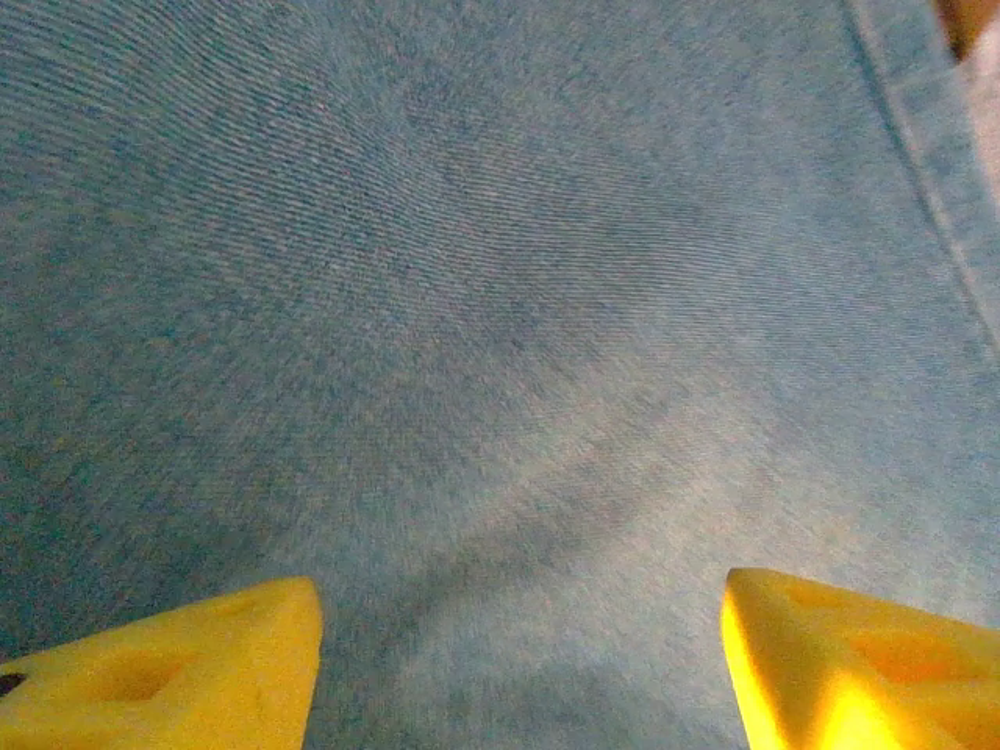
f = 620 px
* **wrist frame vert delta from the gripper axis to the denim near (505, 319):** 2.2 centimetres up
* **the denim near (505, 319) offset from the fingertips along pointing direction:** 6.5 centimetres
